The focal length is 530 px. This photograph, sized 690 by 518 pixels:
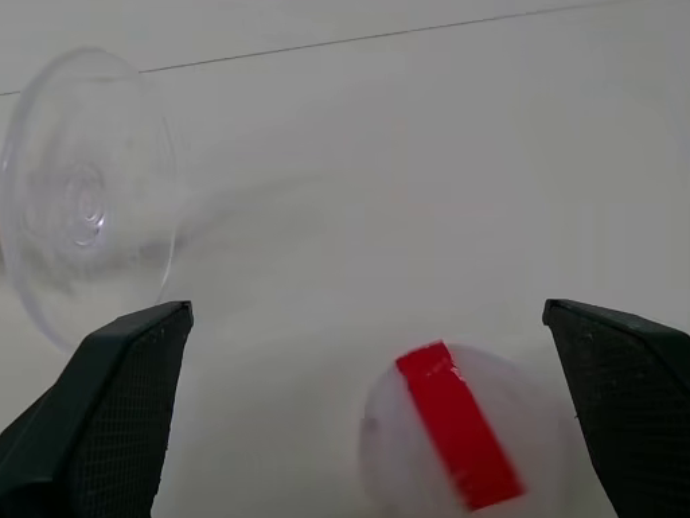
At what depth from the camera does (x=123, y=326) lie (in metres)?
0.079

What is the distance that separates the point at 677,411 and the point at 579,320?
26mm

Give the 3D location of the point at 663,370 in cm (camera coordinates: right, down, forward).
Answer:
(4.2, 1.5, 7.1)

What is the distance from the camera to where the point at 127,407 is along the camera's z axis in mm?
68

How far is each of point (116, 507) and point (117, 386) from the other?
0.049 feet

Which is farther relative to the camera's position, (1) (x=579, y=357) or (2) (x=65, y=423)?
(1) (x=579, y=357)

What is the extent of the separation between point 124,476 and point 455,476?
0.193 feet

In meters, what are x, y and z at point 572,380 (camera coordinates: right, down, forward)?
(0.040, 0.021, 0.095)

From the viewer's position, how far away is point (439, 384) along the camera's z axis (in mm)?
106

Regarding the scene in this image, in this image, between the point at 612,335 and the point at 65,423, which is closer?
the point at 65,423

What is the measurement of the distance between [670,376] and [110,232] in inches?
5.66

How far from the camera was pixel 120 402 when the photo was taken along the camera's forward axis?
66 mm

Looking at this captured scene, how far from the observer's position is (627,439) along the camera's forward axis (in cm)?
7.8

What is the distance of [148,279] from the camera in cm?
15.6

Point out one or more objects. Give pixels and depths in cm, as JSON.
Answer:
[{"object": "red strip", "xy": [462, 440], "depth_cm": 9.9}]

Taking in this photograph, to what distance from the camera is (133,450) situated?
69mm

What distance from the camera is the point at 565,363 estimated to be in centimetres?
9.8
